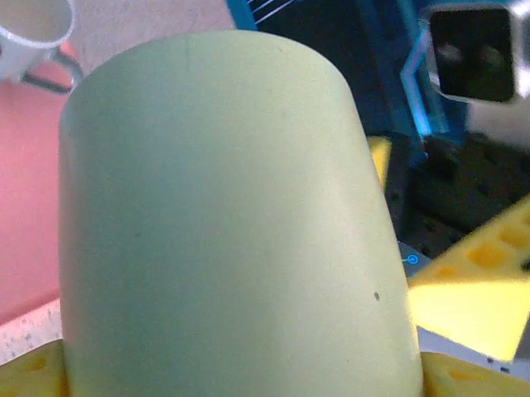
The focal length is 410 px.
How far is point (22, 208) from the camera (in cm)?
37.1
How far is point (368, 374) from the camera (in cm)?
6.5
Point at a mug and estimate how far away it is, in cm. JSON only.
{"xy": [239, 331], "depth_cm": 6.3}
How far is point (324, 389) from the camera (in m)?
0.06
